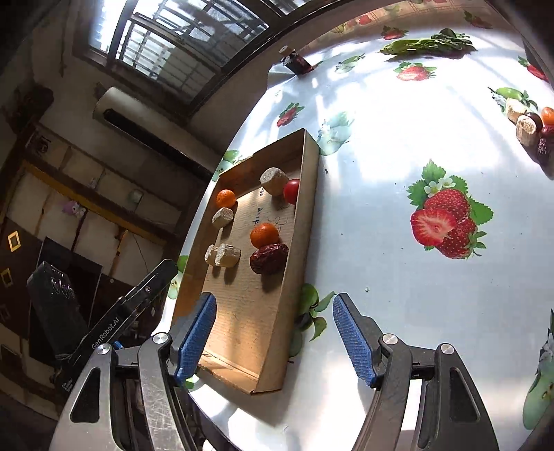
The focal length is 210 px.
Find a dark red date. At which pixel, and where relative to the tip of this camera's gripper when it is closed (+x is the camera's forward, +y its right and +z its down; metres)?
[269, 258], offset (0.083, -0.005, -0.018)

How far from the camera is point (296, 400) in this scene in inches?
5.67

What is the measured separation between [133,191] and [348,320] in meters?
2.040

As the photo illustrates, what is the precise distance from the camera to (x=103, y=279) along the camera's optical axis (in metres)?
1.449

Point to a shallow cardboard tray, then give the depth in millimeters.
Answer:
[298, 243], 191 millimeters

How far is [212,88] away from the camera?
1.371 meters

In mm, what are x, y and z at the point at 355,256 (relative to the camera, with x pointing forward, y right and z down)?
(170, 69, 14)

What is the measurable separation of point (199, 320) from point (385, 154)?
0.216 meters

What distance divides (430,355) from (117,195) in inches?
82.70

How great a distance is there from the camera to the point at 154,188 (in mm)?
1698

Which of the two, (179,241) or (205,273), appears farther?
(179,241)

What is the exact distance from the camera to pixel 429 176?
0.142 m

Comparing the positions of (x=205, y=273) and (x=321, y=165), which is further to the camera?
(x=205, y=273)

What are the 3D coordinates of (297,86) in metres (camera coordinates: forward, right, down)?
(0.428, 0.060, -0.379)

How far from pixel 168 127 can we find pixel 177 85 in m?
0.466

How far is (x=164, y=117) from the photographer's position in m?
1.503

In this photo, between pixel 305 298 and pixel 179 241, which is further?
pixel 179 241

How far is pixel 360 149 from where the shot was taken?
211mm

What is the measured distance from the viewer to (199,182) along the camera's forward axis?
1.897m
